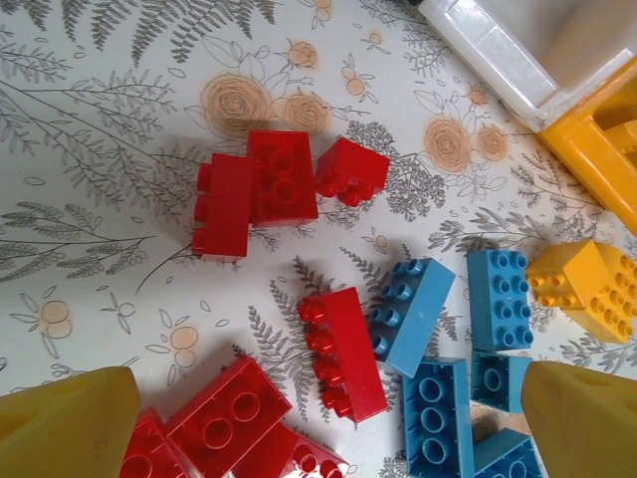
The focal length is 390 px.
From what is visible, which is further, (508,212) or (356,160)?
(508,212)

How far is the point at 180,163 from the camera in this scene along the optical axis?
20.5 centimetres

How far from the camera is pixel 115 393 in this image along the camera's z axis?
8.5cm

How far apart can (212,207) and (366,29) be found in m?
0.174

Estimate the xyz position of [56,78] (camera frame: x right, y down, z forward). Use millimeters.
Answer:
(-131, -80, 189)

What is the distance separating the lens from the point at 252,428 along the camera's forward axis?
0.584 ft

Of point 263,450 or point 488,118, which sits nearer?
point 263,450

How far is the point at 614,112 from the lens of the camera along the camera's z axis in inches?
12.60

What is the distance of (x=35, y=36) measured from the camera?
18.8cm

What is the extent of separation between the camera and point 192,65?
215mm

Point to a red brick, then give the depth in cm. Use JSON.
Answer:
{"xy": [343, 352], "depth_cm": 18.9}

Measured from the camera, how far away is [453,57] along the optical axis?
0.289 m

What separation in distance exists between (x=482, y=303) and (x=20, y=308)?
0.250 meters

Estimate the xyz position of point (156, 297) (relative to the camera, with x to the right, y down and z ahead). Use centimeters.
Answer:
(-8.2, 2.8, 19.1)

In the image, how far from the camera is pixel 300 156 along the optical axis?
206mm

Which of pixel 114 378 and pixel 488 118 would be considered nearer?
pixel 114 378

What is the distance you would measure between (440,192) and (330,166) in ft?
0.313

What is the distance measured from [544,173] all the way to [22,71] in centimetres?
34.4
